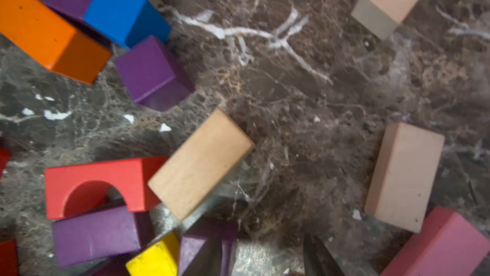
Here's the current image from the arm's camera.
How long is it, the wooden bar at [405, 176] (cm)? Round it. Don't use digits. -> six centimetres
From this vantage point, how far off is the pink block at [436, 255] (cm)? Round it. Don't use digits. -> twelve centimetres
